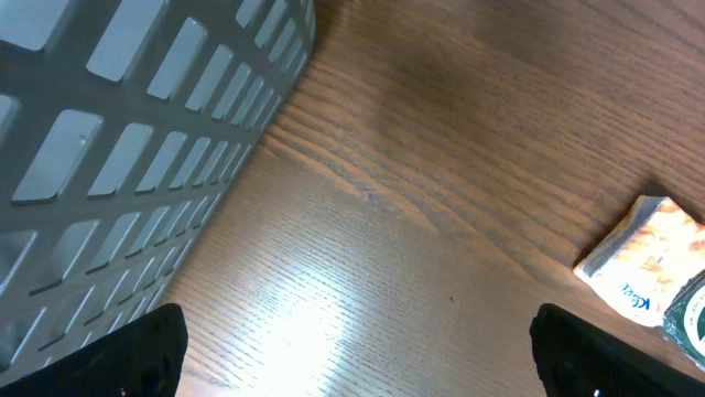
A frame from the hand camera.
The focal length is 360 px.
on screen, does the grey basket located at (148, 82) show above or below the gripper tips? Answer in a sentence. The grey basket located at (148, 82) appears above the gripper tips in the photo.
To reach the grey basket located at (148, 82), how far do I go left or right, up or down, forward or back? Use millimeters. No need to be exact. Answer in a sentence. You'd move 66 millimeters to the left, 56 millimeters up and 49 millimeters forward.
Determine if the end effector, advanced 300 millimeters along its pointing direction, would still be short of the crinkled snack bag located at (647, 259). No
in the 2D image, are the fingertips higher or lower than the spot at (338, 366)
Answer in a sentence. In the 2D image, the fingertips appear higher than the spot at (338, 366).
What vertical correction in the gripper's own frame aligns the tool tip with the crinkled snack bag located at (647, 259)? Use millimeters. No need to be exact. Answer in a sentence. In gripper coordinates, the vertical correction needed to align with the crinkled snack bag located at (647, 259) is 66 millimeters down.
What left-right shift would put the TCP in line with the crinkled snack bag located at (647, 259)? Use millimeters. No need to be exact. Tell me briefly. Something like 193 millimeters to the right.
